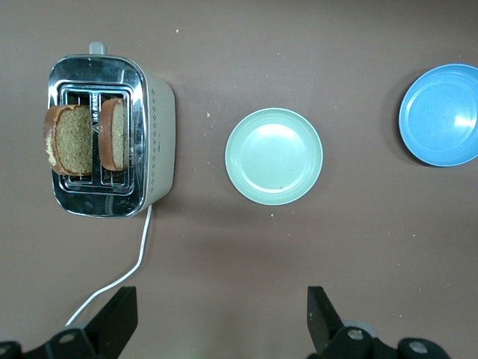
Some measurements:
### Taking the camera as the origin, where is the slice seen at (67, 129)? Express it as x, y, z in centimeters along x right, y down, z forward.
(-25.1, -7.7, 41.4)

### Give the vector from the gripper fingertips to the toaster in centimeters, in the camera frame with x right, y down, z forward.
(-21.2, -21.5, 25.9)

